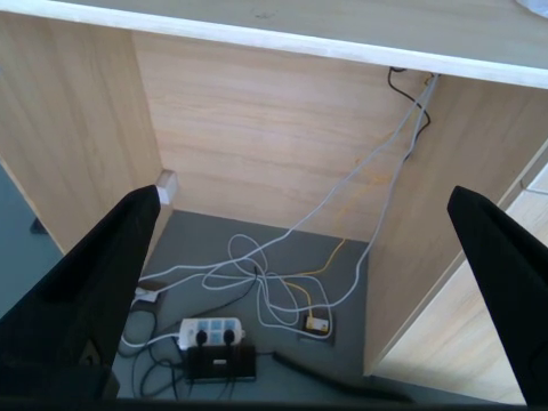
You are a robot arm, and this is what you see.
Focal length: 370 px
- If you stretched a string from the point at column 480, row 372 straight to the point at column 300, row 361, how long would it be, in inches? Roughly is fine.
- ~18 inches.
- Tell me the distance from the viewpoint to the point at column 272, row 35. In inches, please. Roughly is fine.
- ~14 inches.
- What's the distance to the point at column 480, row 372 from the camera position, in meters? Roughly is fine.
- ~0.91 meters.
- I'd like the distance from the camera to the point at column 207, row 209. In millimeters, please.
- ~1363 millimeters.
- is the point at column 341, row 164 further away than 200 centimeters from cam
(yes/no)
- No.
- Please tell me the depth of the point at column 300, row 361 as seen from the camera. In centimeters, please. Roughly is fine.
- ~111 centimeters.
